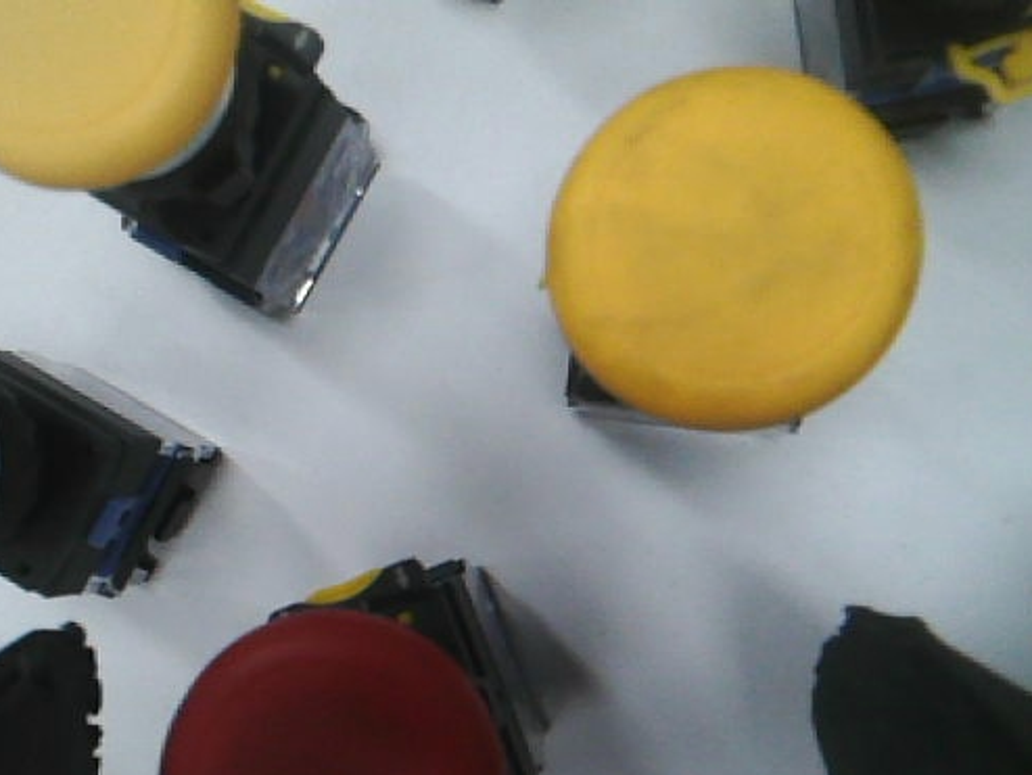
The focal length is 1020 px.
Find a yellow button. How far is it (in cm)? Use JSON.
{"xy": [736, 235], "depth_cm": 10.5}
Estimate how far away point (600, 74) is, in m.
0.183
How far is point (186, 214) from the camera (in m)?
0.150
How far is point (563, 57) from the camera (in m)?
0.184
